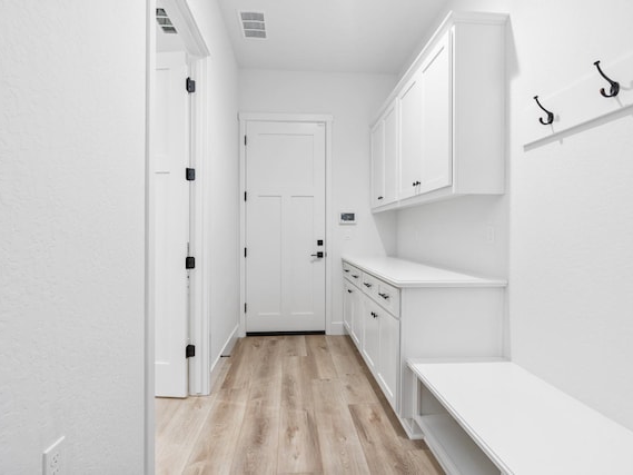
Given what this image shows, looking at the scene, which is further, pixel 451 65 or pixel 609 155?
pixel 451 65

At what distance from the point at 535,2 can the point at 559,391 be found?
5.87 feet

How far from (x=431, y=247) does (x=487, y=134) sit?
4.08 ft

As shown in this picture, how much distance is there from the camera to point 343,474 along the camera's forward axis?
170 centimetres

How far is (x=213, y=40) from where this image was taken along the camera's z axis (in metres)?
2.62

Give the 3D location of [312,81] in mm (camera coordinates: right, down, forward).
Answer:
(-50, -1717, 4020)

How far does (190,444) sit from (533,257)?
1986 millimetres

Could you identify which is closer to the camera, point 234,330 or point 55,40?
point 55,40

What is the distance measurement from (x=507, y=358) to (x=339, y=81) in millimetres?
3257

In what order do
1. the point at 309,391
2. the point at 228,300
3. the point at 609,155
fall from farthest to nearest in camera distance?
the point at 228,300 → the point at 309,391 → the point at 609,155

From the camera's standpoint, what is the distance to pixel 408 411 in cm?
203

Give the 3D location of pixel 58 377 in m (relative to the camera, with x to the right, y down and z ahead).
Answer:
(-0.63, 0.34, 0.88)

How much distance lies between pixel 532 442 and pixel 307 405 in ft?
4.81

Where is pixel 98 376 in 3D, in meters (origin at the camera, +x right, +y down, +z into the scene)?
(-0.63, 0.40, 1.05)

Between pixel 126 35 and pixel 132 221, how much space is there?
62cm

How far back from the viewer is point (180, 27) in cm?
211

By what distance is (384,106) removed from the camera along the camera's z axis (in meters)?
3.35

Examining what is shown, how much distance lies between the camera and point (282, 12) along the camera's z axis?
2934mm

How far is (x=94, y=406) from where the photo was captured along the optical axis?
103 cm

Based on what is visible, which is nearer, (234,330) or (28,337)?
(28,337)

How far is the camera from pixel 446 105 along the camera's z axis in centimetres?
209

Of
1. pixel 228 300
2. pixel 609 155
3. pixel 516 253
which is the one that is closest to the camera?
pixel 609 155

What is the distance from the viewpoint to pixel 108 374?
1.11 m
